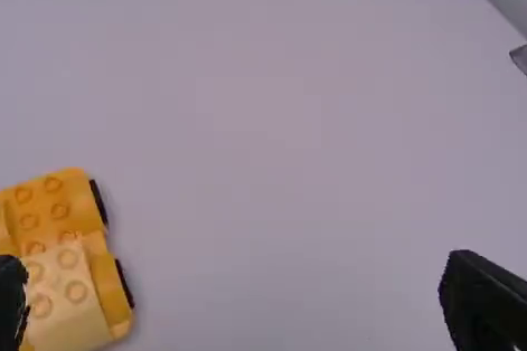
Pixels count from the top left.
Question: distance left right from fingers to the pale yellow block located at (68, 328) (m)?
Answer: 0.074 m to the left

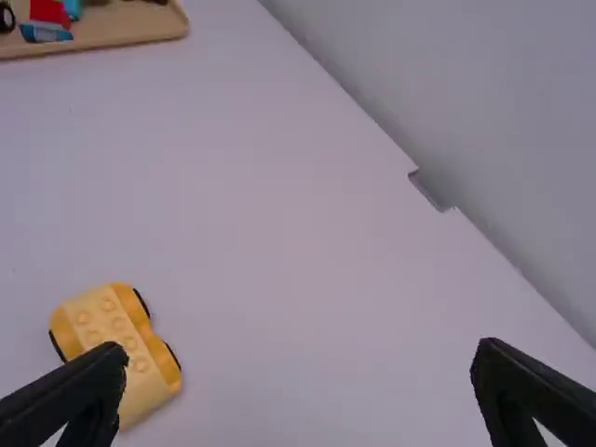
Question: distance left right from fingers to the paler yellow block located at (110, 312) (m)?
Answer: 0.130 m to the left

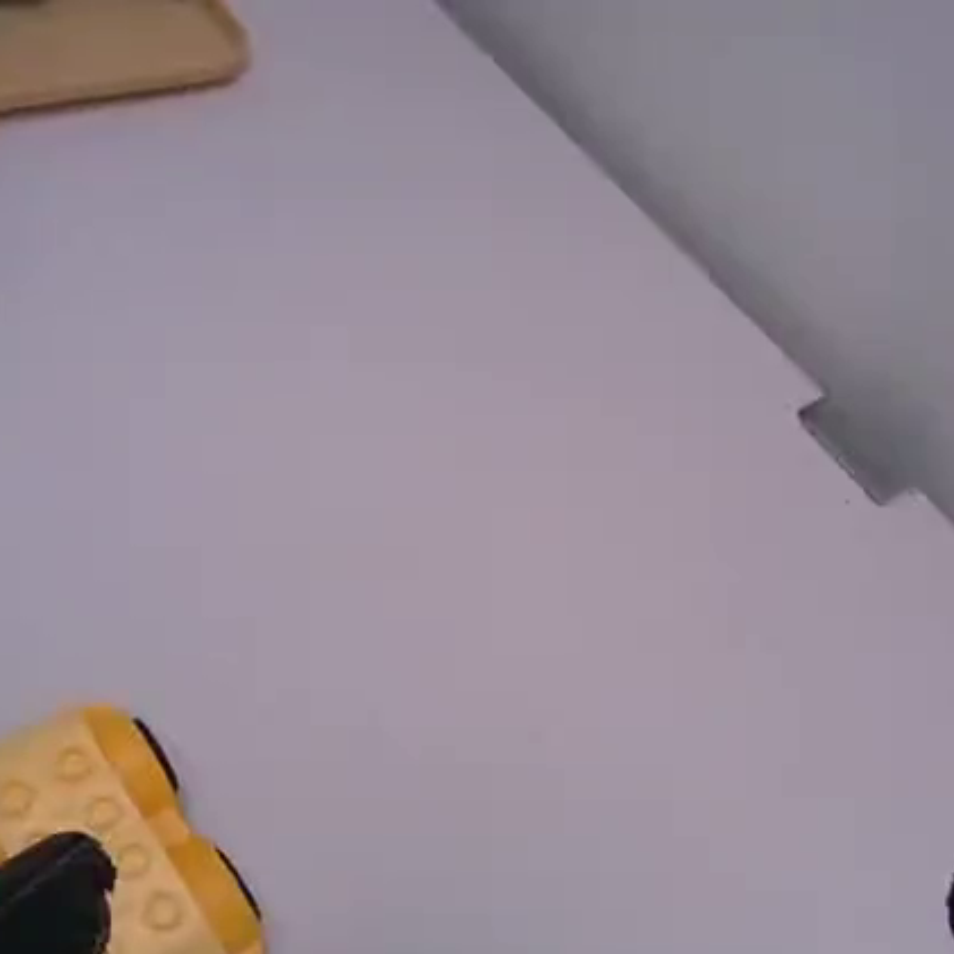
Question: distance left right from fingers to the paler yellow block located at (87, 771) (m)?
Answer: 0.124 m to the left

